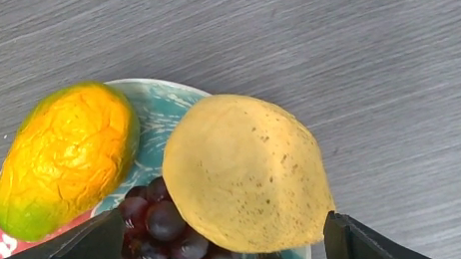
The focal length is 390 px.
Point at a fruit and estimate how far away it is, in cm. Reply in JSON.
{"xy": [73, 150], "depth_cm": 19.8}
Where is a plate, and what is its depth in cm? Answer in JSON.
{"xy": [160, 101], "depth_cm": 24.2}
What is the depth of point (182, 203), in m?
0.176
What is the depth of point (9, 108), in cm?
28.6
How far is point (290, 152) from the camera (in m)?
0.167
